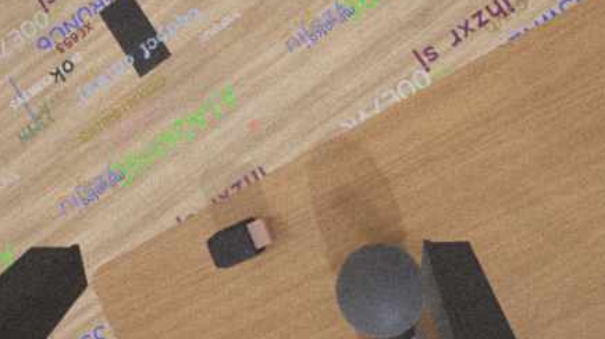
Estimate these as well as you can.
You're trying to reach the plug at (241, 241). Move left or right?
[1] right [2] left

[2]

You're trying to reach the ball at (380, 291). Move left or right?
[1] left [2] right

[2]

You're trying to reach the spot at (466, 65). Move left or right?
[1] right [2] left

[1]

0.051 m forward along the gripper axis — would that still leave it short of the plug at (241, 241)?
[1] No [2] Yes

[2]

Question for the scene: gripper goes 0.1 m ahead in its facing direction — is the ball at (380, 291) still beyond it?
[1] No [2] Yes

[1]

